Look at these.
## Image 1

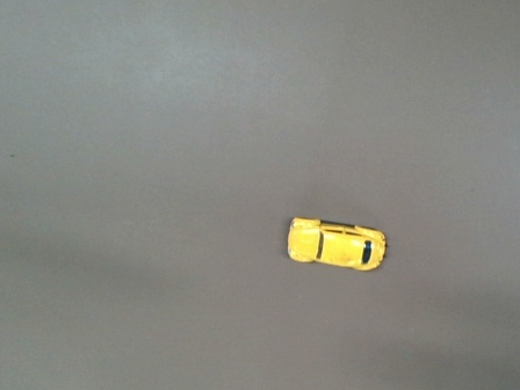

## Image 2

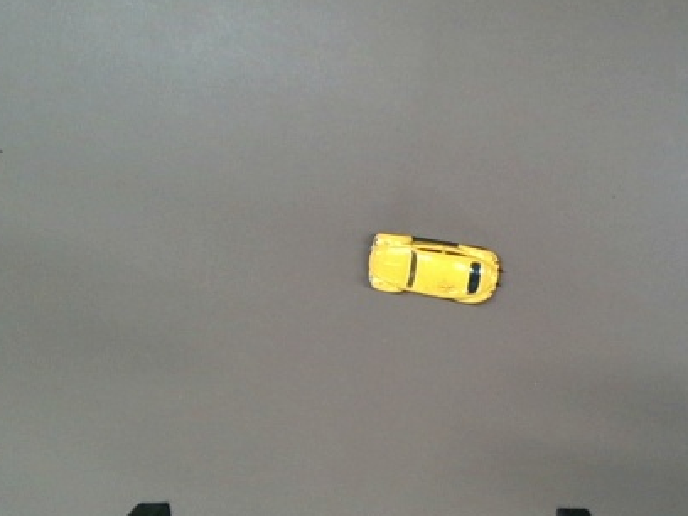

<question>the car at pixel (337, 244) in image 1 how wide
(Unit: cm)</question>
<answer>4.3</answer>
